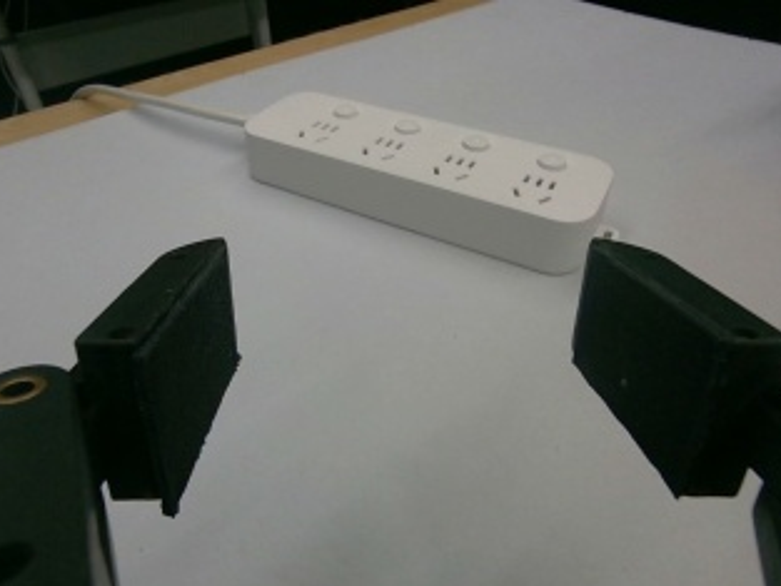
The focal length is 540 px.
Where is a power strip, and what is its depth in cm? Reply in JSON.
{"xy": [500, 193], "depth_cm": 26.5}
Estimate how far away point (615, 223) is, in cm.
29.7
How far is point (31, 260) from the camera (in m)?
0.28
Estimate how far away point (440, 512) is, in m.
0.18
